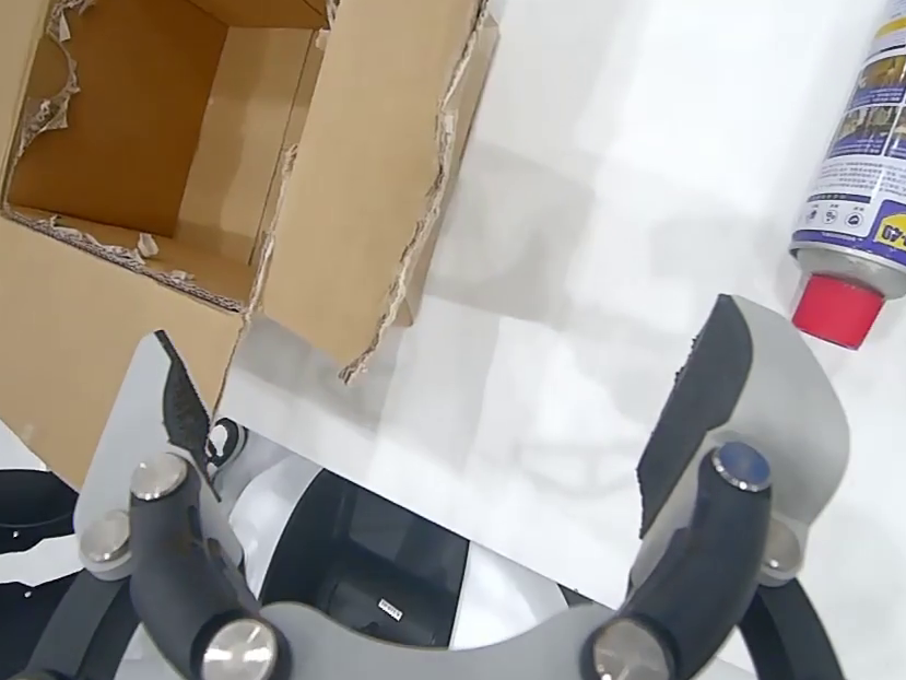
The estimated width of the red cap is four centimetres.
